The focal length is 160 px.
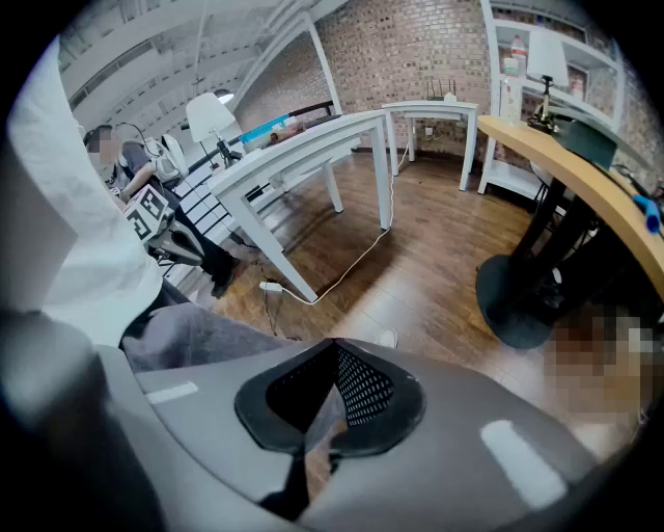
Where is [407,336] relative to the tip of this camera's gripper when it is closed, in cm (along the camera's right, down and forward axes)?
(46.0, 39.2, 74.9)

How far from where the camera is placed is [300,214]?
6.443ft

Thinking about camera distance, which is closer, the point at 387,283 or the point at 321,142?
the point at 321,142

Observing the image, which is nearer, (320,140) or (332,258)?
(320,140)

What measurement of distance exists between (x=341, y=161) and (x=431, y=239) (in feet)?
7.87

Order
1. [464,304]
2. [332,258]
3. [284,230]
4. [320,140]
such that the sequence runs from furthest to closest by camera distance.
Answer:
[284,230]
[332,258]
[464,304]
[320,140]

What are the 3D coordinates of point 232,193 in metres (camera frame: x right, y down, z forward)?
(-0.359, -0.250, 0.481)

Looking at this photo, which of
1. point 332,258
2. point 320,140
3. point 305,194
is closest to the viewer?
point 320,140

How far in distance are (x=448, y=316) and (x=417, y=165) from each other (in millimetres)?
2012

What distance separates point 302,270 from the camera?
1.39 meters

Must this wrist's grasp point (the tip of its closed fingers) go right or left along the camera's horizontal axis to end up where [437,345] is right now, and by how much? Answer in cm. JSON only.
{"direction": "right", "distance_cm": 62.3}

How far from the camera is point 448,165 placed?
1.63 metres

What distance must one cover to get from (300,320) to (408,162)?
8.090 ft

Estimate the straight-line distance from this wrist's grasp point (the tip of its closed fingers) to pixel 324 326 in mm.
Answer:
1013

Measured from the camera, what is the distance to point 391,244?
1.27 metres

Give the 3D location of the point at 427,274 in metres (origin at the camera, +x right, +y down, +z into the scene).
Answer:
(0.684, 0.084, 1.028)

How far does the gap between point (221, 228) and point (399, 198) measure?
2.89 m

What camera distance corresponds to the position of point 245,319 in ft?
4.18

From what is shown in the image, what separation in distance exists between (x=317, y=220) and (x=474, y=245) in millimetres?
1550

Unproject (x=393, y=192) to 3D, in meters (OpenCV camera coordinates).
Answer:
(0.694, -0.805, 1.638)

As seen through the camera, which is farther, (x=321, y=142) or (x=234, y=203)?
(x=321, y=142)

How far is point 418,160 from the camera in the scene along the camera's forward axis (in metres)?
1.90

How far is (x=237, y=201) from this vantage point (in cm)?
50.7

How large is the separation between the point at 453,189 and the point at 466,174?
310mm

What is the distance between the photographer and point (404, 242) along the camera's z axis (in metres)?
1.24

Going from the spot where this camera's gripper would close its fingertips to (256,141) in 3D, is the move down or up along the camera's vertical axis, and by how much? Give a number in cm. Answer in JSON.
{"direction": "up", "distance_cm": 81.2}

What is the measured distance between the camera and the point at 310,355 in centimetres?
8.5
